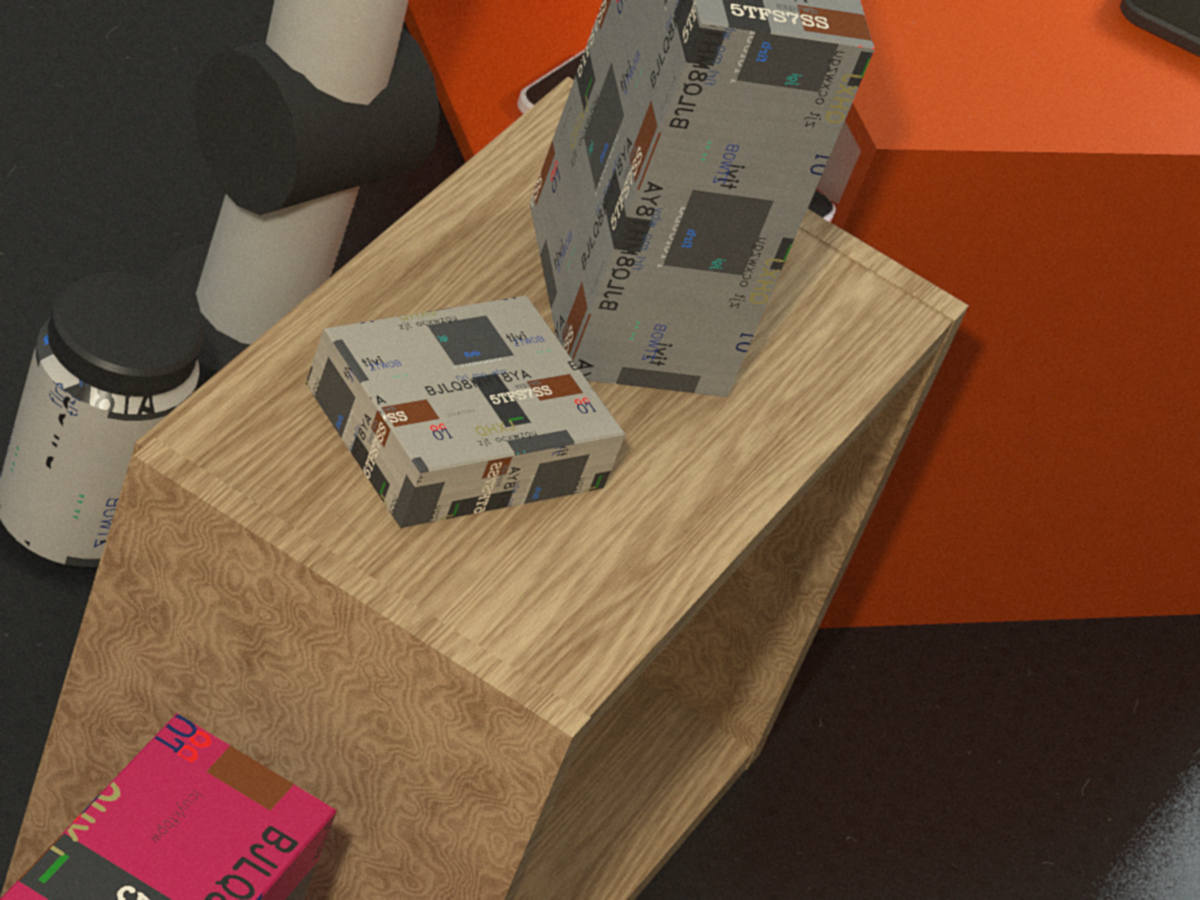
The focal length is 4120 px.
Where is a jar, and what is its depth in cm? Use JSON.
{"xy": [93, 408], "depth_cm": 160.8}
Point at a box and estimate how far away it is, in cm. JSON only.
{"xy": [688, 178], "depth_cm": 138.9}
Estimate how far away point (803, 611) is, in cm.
164.2
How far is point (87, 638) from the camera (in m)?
1.409
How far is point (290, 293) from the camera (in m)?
1.731
